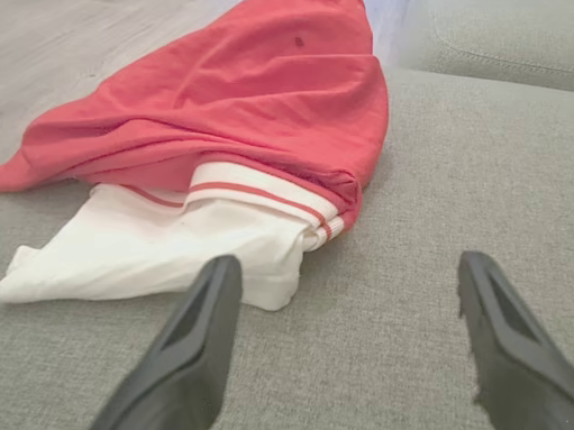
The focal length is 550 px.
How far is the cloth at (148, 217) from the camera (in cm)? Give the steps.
True size ≈ 22.8 cm
Edges: (1, 300), (385, 85)
Size in the image = √((385 - 1)² + (300 - 85)²) = 440 px
Depth = focal length · true size / size in the image = 550 · 22.8 / 440 = 28.5 cm
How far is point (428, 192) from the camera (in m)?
0.315
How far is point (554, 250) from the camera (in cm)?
28.2
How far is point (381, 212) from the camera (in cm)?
29.7
